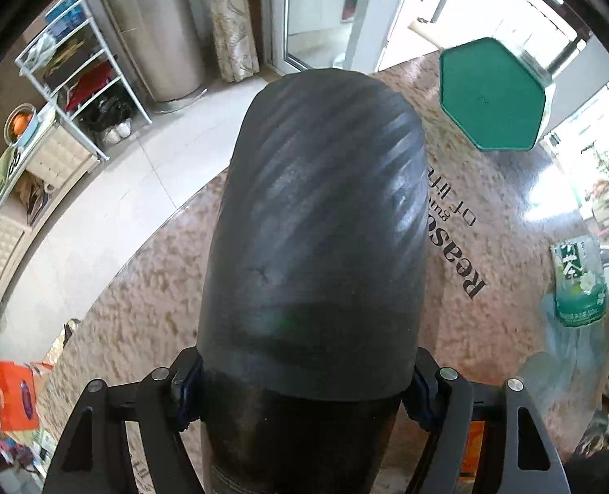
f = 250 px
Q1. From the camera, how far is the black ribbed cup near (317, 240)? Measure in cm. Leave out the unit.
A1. 5.8

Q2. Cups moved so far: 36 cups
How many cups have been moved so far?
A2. 36 cups

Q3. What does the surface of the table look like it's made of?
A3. Speckled brown stone

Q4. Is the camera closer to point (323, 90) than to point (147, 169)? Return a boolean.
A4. true

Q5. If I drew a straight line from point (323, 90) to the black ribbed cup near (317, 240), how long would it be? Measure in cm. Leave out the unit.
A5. 4.2

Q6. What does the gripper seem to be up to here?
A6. Gripping a dark, ridged cylindrical object

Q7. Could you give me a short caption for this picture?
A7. Gripper around a dark cup over a stone-look table

